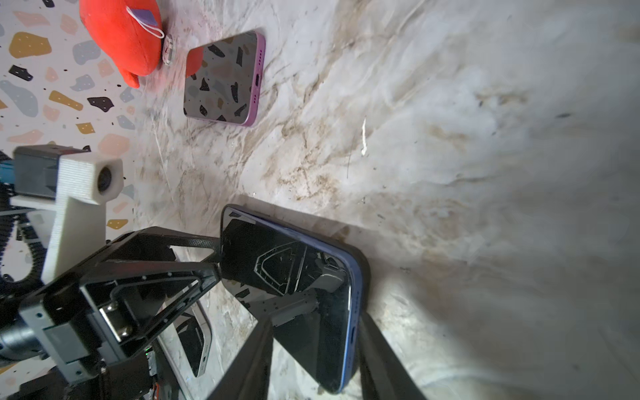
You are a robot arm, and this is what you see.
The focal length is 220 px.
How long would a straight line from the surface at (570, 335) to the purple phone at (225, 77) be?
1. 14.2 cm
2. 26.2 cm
2. 26.2 cm
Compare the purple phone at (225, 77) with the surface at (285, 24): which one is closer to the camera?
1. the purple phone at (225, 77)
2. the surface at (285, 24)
2. the surface at (285, 24)
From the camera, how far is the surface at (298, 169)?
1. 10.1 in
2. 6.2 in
2. 6.2 in
